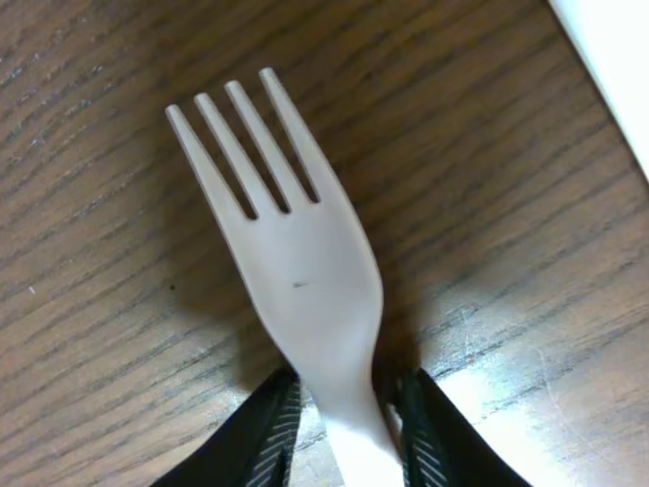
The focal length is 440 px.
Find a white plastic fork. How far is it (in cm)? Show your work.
Pixel: (302, 252)
Edge pixels: (255, 309), (372, 256)
Size in pixels = √((372 − 255)² + (309 − 256)²) = 128 px
Real size ≈ 2.6 cm
Distance from the camera = focal length × real size / size in pixels = 440 × 2.6 / 128 = 8.9 cm
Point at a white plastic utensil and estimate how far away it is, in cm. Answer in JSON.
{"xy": [641, 38], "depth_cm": 7.1}
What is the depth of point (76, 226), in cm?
8.5
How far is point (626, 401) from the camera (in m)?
0.10
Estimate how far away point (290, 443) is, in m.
0.10
